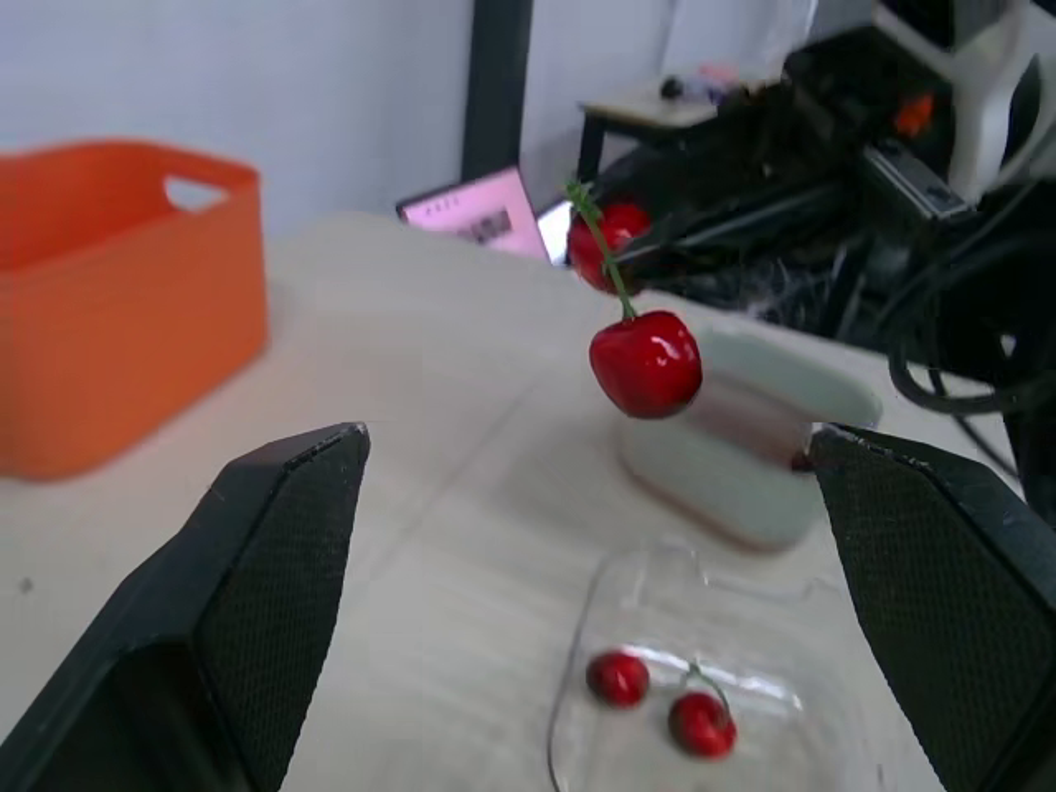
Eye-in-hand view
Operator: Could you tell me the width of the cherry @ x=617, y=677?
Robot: 3.0 cm.
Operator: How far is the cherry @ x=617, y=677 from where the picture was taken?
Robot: 31.1 cm.
